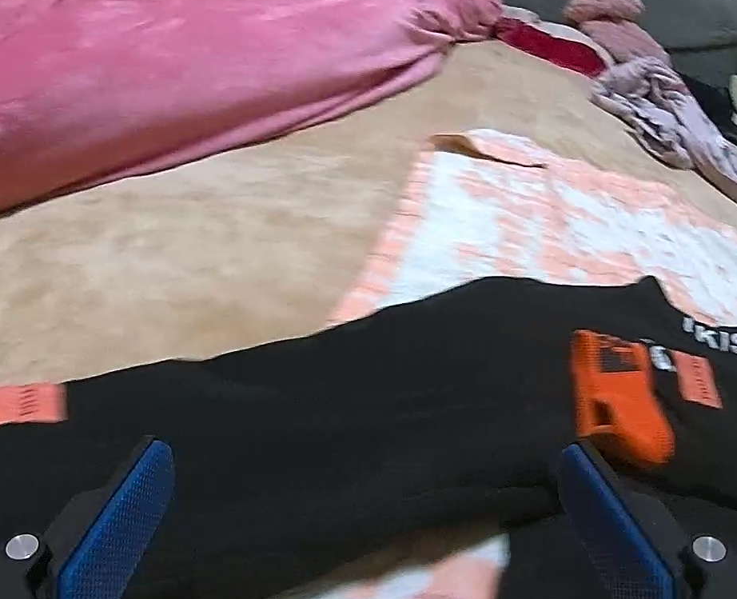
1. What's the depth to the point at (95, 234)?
Close to 318 millimeters.
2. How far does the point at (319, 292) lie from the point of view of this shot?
Somewhere near 308 millimeters.
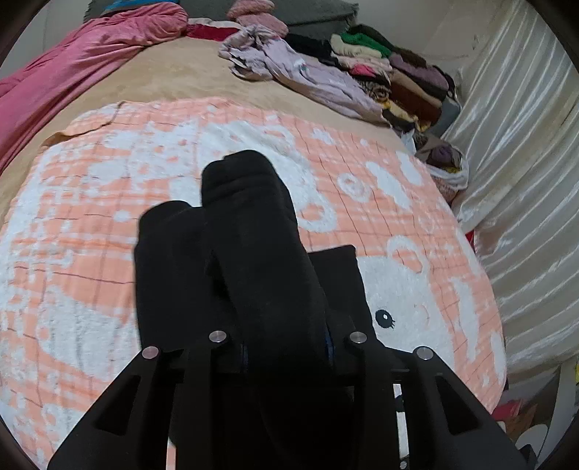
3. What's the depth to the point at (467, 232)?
Close to 1166 millimeters.
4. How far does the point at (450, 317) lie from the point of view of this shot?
Somewhere near 286 millimeters.
